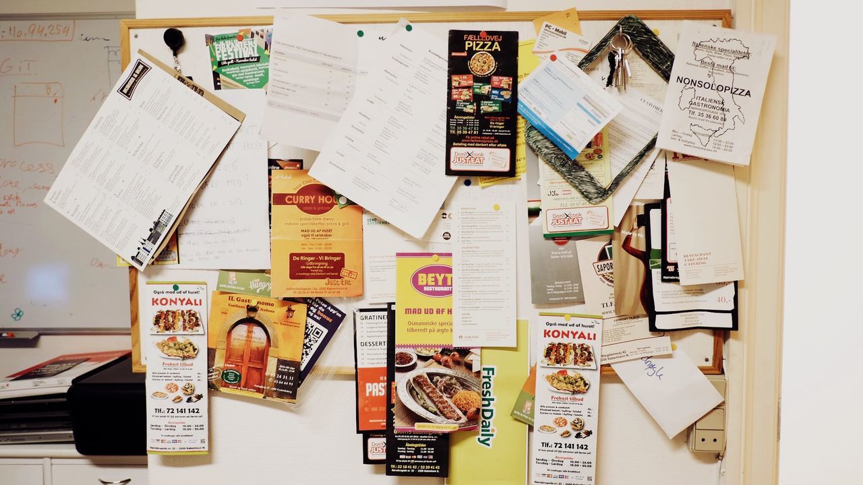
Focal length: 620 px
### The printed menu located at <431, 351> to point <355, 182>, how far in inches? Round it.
12

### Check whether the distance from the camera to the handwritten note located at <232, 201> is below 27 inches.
nope

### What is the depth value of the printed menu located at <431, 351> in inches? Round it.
41

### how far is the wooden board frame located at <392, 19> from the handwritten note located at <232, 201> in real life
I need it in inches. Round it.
16

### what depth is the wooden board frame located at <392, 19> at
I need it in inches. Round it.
40

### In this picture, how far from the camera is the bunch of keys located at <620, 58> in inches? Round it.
40

